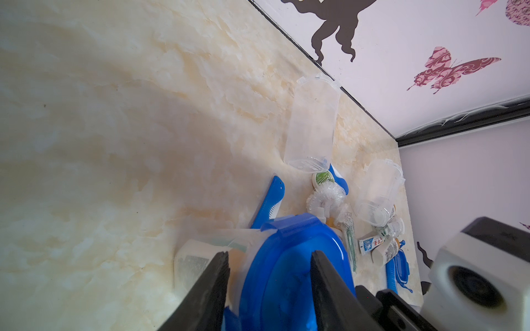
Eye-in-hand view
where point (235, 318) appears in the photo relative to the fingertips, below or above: Below.
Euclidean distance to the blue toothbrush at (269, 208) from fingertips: 0.17 meters.
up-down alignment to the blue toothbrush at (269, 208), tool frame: Down 0.09 meters.
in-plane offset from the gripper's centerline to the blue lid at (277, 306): Right 0.00 meters, down 0.01 meters.
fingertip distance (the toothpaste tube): 0.42 meters.
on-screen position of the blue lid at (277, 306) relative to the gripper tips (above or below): Below.
